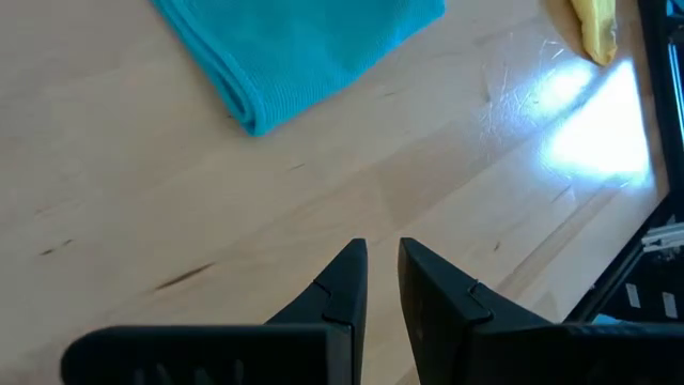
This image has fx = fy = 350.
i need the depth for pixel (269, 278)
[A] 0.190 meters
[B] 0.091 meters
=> A
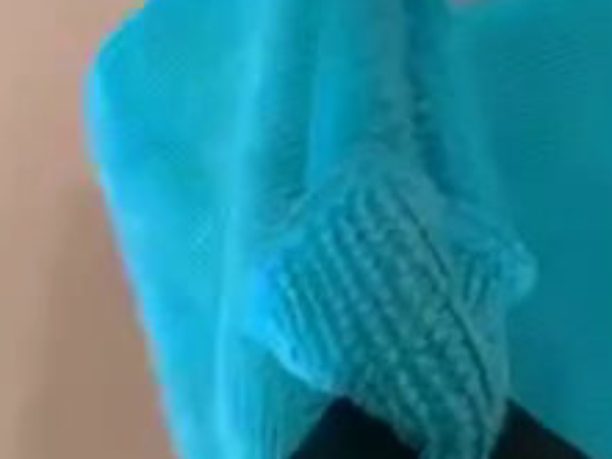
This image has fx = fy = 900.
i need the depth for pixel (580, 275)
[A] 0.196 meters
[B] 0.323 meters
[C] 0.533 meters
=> A
